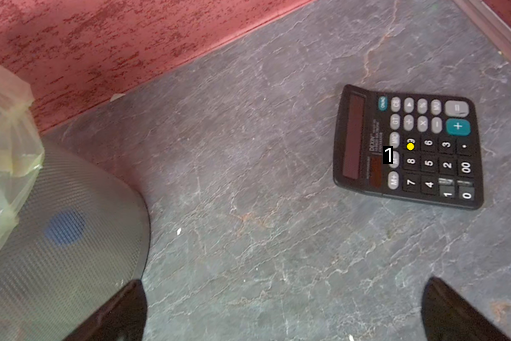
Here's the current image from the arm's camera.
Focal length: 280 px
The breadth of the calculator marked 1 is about 15 cm.
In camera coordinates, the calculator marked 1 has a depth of 30 cm.
